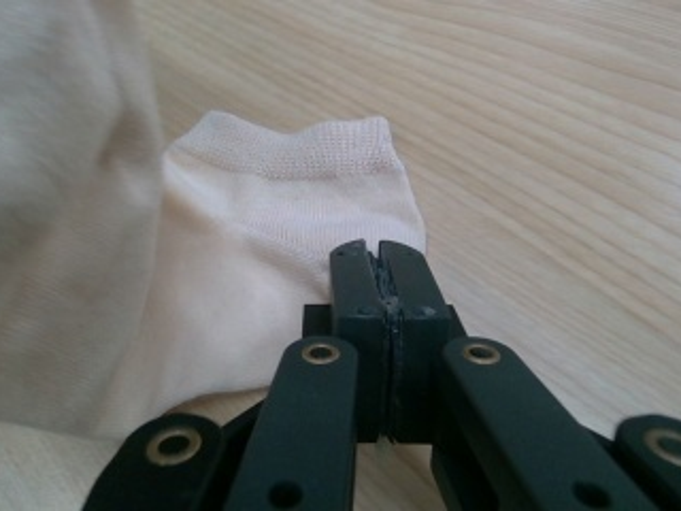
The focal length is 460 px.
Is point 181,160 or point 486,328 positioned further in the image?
point 181,160

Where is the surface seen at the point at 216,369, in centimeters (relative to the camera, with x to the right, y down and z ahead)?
(-2.6, 2.3, 9.4)

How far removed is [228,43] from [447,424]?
163mm

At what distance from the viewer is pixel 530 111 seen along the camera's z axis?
0.458ft

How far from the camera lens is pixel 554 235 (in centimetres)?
11.8

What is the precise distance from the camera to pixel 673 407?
0.095 metres

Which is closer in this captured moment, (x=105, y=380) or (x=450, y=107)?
(x=105, y=380)

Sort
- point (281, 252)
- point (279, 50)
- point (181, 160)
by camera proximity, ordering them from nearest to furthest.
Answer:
1. point (281, 252)
2. point (181, 160)
3. point (279, 50)

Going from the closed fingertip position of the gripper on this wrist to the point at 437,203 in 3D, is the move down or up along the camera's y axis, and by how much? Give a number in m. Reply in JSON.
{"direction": "up", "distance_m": 0.023}

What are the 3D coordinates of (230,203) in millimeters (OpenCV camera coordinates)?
(-29, -14, 120)

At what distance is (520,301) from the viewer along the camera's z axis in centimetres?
11.0

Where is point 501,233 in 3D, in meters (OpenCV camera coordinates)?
(0.042, -0.006, 0.120)

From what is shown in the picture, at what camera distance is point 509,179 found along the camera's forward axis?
12.9 cm

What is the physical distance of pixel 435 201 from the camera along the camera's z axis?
0.128 m

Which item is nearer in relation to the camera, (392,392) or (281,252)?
(392,392)

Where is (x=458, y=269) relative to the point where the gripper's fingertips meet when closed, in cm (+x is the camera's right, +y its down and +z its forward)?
(2.2, -0.5, 0.3)

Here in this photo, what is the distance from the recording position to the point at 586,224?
4.67 inches

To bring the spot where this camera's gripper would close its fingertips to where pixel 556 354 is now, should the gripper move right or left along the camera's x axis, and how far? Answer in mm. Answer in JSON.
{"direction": "right", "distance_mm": 40}

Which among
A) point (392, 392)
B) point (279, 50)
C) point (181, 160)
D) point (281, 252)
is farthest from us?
point (279, 50)

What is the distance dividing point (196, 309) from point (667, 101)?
0.468 feet

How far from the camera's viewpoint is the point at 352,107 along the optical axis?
0.496 feet

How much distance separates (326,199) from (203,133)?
5.6cm

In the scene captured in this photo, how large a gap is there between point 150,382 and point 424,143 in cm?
9.9

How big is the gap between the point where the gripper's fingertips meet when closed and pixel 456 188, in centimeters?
4.1

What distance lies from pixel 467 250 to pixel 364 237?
29 millimetres

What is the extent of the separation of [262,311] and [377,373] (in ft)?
0.103

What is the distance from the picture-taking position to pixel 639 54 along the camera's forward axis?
0.145 m
